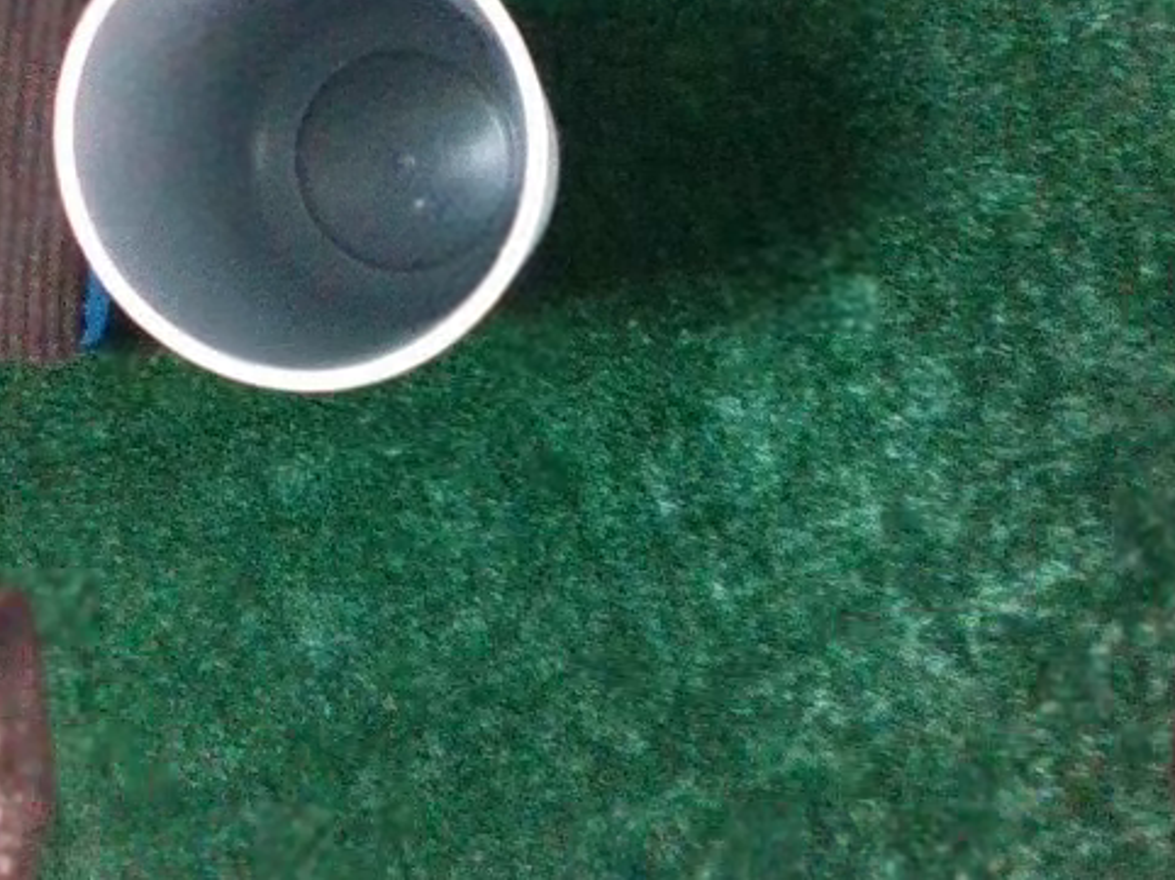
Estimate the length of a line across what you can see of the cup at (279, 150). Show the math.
True size ≈ 7.2 cm
Edge pixels: (82, 249), (518, 31)
Size in the image = sqrt((518 - 82)^2 + (249 - 31)^2) = 487 px
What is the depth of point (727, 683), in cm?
32.6
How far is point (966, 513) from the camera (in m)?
0.323
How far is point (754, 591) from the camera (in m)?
0.325
